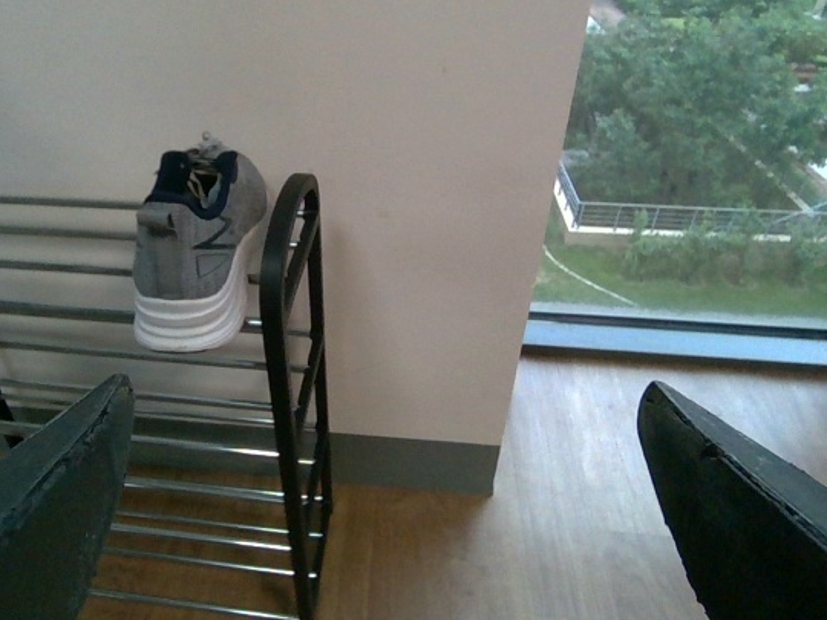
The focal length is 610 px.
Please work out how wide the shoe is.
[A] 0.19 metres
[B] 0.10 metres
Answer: B
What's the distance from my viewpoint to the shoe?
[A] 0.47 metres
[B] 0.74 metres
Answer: A
